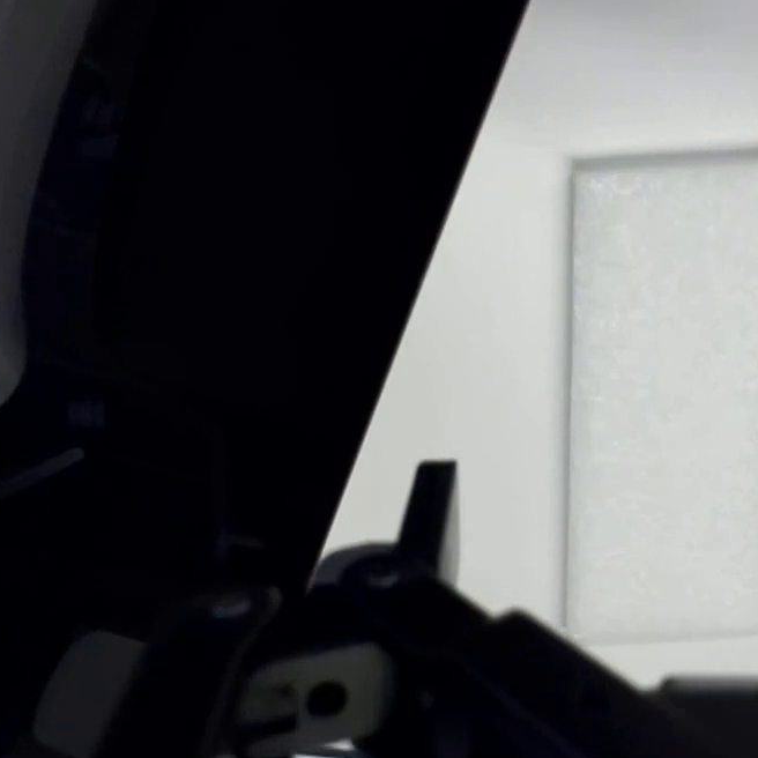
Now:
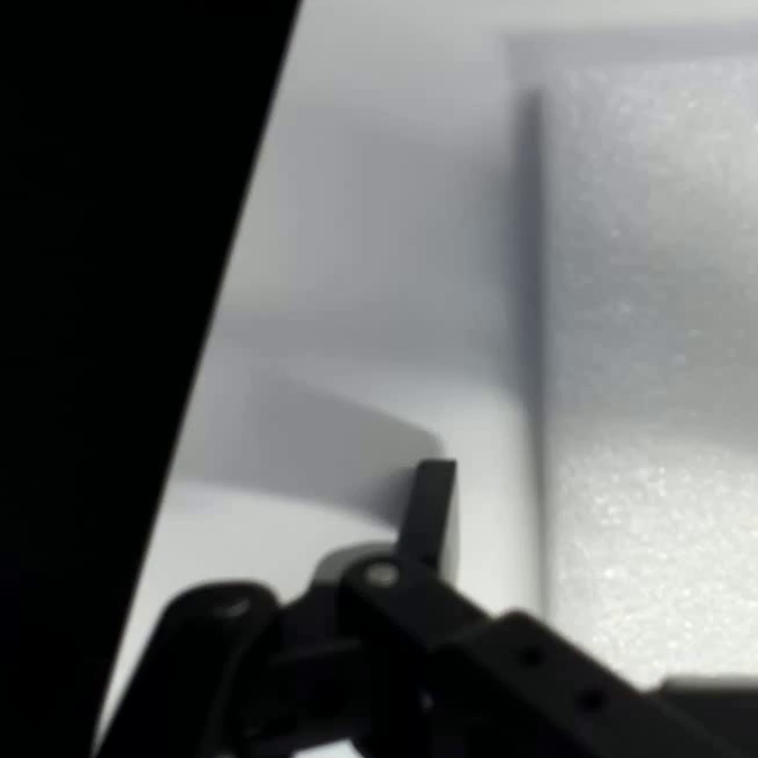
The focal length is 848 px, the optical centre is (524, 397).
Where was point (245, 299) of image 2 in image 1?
[444, 264]
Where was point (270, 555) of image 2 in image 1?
[445, 380]
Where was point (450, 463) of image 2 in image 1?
on the gripper
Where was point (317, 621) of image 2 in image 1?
on the gripper
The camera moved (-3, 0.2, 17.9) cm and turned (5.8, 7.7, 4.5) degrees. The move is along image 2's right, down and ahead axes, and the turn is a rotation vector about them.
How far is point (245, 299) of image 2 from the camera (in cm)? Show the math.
Same point in image 1: (444, 264)
Lens distortion: small
Corrected for the turn = (444, 264) rotated by (-5.8, -7.7, -4.5) degrees = (321, 360)
Disparity in x = 321 - 245 = 76 px
Pixels from centre = 321 - 524 = -203 px
Depth = (focal length * move right - pixels from centre * move ahead) / disparity = (848 * (-3) - (-203) * 17.9) / 76 = (-2544 - (-3633.7)) / 76 = 1089.7 / 76 = 14.3 cm
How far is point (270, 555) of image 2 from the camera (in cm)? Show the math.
Same point in image 1: (445, 380)
Lens distortion: small
Corrected for the turn = (445, 380) rotated by (-5.8, -7.7, -4.5) degrees = (330, 478)
Disparity in y = 478 - 555 = -77 px
Pixels from centre = 478 - 397 = 81 px
Depth = (focal length * move down - pixels from centre * move ahead) / disparity = (848 * 0.2 - 81 * 17.9) / (-77) = (169.6 - 1449.9) / (-77) = -1280.3 / (-77) = 16.6 cm
